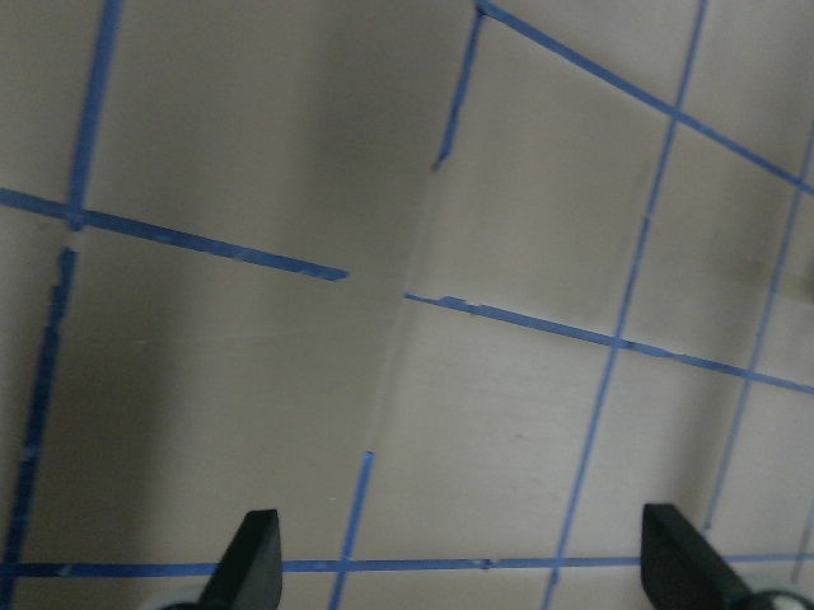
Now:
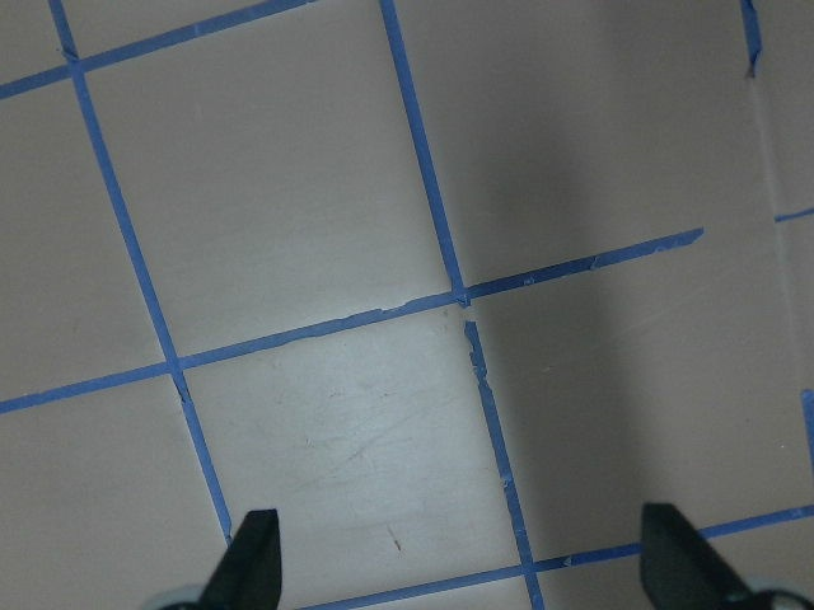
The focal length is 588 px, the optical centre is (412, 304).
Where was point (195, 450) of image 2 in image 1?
hidden
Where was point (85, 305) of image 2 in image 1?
out of view
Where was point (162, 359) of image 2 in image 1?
hidden
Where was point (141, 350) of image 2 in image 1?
hidden
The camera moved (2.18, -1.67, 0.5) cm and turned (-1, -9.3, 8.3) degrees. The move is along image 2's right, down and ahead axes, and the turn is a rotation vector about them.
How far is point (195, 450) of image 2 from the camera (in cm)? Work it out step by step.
Same point in image 1: hidden, so can't triangulate
Depth ≈ 49.6 cm
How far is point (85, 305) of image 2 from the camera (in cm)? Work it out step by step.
Same point in image 1: out of view, so can't triangulate
Depth ≈ 47.8 cm
